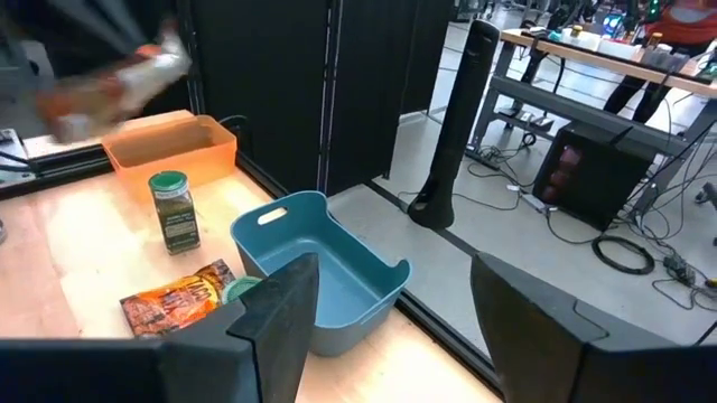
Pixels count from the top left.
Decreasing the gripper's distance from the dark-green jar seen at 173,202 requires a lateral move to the left.
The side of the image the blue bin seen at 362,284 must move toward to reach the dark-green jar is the left.
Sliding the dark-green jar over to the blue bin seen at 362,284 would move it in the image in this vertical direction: down.
